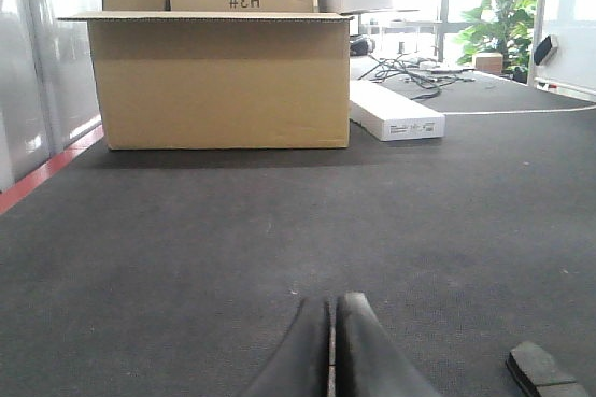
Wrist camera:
### Looking at this picture, how long is the cardboard box at (187, 79)? A rough figure will do.
Roughly 449 mm

### What depth does the camera see the white box at (388, 114) at? A rough figure will do.
Roughly 1114 mm

### What's the camera depth reading for the cardboard box at (187, 79)? A rough figure will do.
Roughly 959 mm

